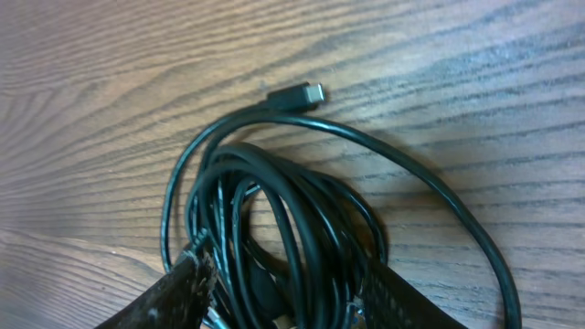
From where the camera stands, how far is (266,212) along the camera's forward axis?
15.6cm

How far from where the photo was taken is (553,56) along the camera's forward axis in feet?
0.344

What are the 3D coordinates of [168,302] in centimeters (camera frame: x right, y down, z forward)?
(-2.7, 3.1, 6.5)

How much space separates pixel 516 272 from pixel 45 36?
345 mm

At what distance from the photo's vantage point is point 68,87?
0.229 meters

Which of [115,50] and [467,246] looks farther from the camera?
[115,50]

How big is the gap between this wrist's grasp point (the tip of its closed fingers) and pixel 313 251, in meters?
0.025

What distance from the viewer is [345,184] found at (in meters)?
0.138

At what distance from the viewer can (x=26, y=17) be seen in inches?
9.86

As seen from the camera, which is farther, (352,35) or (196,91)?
(196,91)

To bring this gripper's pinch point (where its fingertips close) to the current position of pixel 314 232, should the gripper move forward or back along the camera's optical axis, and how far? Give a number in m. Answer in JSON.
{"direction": "forward", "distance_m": 0.024}

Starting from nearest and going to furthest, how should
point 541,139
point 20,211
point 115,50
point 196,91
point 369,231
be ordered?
point 541,139
point 369,231
point 196,91
point 115,50
point 20,211

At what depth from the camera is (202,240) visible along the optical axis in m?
0.156

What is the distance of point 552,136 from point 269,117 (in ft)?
0.370

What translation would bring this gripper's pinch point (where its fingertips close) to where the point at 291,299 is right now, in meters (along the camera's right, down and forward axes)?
(0.001, 0.030, 0.046)

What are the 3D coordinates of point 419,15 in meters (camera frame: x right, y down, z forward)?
(0.054, -0.062, 0.123)

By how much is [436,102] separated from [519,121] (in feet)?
0.097

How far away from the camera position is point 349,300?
0.124 metres

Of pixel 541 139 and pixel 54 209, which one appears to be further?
pixel 54 209

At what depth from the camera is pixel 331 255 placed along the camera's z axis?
12.4 centimetres

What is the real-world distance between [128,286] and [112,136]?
106 mm

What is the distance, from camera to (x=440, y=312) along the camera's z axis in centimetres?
6.2

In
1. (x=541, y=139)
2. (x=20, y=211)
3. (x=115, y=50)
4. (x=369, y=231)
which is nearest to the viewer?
(x=541, y=139)

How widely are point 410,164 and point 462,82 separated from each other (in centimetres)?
3.8

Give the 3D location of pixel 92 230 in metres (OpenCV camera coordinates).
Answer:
(-0.148, 0.051, 0.222)

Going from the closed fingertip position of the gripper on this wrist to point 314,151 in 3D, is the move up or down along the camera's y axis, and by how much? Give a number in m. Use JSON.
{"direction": "up", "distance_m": 0.041}

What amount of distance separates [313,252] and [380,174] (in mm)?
46
